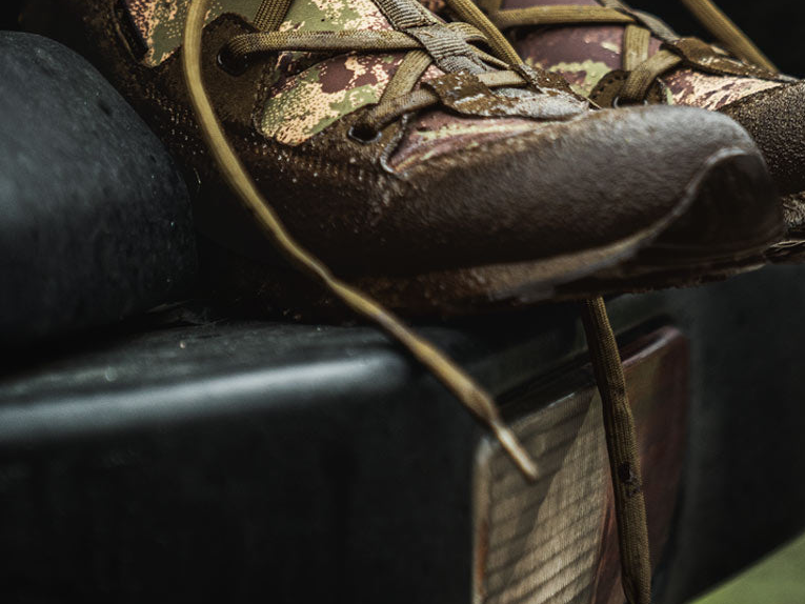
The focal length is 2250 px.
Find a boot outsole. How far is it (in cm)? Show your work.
Position in the image: (541, 274)
Edges: (229, 308), (782, 222)
Size in pixels = √((782 - 229)² + (308 - 222)²) = 560 px
True size ≈ 20.9 cm
Distance = focal length · true size / size in pixels = 2250 · 20.9 / 560 = 84.0 cm
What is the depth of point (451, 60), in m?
0.928
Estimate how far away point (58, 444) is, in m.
0.775
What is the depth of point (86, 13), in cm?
98.0
